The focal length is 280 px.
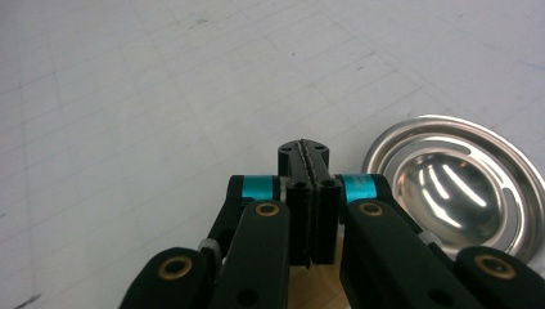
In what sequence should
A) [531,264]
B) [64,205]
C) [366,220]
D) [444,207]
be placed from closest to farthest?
[366,220]
[531,264]
[444,207]
[64,205]

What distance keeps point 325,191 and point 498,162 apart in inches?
3.98

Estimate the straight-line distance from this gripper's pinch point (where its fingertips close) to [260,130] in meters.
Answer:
0.047

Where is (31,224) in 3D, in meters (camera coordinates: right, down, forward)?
(-0.119, 0.035, 0.137)

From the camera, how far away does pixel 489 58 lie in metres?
0.164

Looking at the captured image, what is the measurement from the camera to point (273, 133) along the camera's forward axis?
0.494 ft

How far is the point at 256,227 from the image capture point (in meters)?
0.062

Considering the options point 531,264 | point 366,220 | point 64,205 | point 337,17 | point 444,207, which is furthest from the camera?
point 337,17

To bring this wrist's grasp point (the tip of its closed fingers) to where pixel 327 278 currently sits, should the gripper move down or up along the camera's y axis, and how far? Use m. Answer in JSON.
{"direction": "down", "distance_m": 0.041}

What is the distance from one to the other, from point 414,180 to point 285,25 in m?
0.140

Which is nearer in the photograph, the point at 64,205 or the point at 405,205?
the point at 405,205

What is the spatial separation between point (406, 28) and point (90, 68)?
221 mm

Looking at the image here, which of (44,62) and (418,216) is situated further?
(44,62)

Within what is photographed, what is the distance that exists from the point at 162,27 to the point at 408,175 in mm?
203

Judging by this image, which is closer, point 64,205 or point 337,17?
point 64,205

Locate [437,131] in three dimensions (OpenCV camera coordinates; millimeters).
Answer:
(80, -11, 134)

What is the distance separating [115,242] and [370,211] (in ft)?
0.379

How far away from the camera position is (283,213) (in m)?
0.067

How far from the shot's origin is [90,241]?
0.128 meters

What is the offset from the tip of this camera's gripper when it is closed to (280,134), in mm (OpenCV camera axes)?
(-4, -17, 37)

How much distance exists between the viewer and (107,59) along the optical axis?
7.94 inches

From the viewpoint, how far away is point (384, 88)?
15.9cm

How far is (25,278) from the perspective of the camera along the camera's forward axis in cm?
12.3

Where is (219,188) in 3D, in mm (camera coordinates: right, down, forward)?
(-26, 17, 136)

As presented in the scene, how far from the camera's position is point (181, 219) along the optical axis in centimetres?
12.9

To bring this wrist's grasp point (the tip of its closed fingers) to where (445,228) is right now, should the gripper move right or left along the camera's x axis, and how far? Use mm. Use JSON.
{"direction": "right", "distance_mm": 54}

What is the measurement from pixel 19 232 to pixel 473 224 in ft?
0.662
